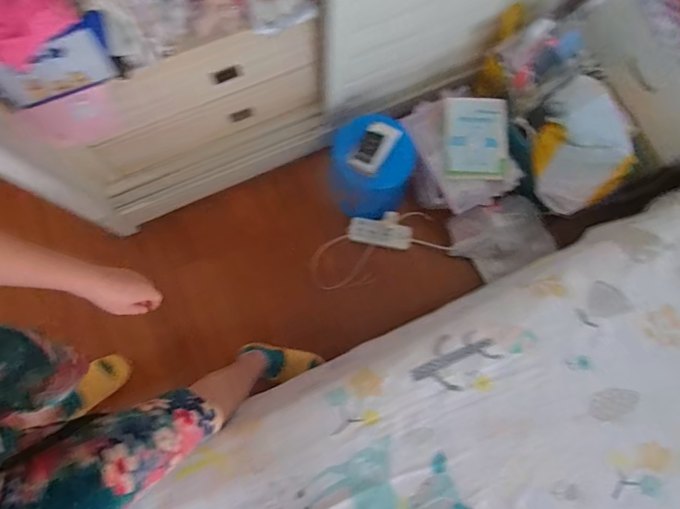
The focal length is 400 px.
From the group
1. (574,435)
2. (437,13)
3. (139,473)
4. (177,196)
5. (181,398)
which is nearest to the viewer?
(139,473)

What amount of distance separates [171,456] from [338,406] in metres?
0.304

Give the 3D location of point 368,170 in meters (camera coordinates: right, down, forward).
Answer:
(0.074, -0.223, 1.048)

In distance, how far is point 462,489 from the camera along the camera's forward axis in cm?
75.8

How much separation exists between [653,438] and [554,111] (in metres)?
0.805

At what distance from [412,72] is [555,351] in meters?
0.862

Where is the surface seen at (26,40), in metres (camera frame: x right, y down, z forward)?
(-0.534, -0.366, 0.675)

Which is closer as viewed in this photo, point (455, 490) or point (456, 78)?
point (455, 490)

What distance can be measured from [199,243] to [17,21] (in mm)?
824

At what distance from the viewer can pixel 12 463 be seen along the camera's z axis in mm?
461

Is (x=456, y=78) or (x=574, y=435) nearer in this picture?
(x=574, y=435)

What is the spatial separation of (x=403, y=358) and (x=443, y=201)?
1.927 feet

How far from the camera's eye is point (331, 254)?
4.381ft

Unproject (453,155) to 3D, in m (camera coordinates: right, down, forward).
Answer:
(0.327, -0.286, 1.144)

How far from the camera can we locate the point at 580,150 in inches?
41.10

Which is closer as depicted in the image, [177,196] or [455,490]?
[455,490]

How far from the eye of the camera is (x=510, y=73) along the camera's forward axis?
1103 mm

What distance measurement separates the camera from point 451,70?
4.179 feet

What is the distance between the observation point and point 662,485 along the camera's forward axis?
29.96 inches

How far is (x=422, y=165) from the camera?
1180 mm

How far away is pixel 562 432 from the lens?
2.573 ft

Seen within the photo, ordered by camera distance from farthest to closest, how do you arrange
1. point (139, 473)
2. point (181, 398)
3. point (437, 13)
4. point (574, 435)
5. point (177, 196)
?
point (177, 196)
point (437, 13)
point (574, 435)
point (181, 398)
point (139, 473)

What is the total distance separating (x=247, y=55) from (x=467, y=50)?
684 millimetres
